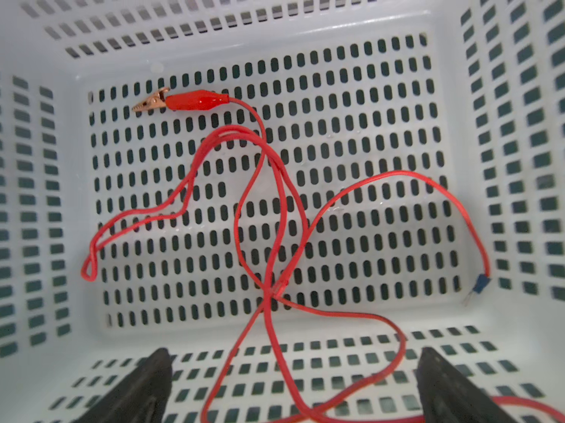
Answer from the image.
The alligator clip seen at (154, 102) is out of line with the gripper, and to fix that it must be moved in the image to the right.
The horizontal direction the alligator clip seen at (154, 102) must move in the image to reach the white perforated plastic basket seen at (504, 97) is right.
